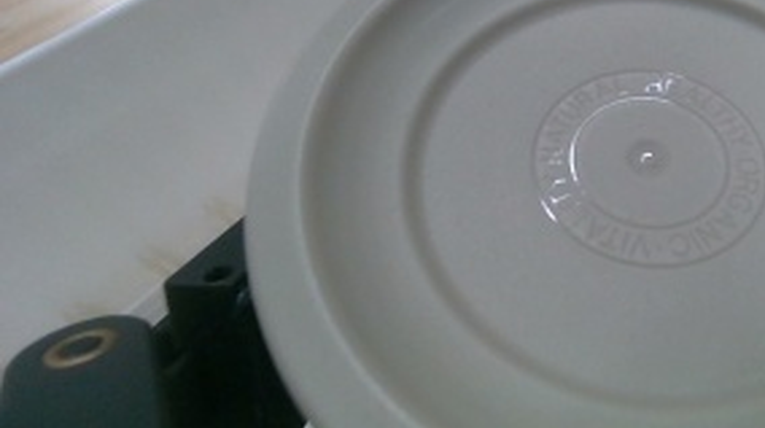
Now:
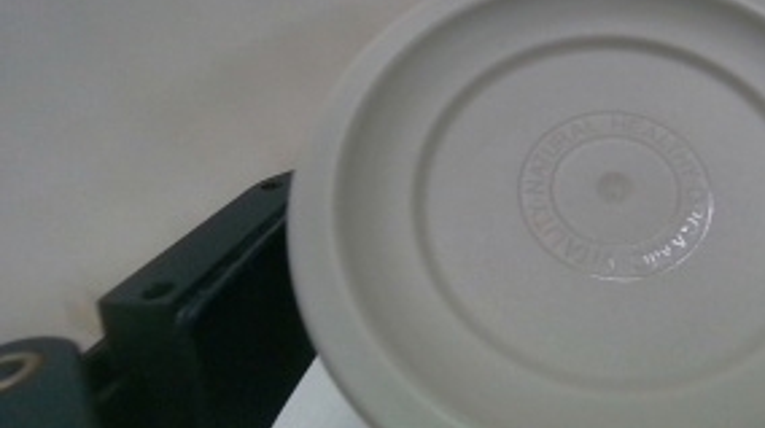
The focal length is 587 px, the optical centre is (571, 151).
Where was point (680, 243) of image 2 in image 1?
moved
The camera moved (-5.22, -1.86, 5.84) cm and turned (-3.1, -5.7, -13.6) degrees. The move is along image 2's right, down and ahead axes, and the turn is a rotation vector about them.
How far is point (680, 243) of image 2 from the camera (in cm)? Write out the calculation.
Match in image 1: it moved, so can't triangulate
Estimated depth ≈ 7.2 cm
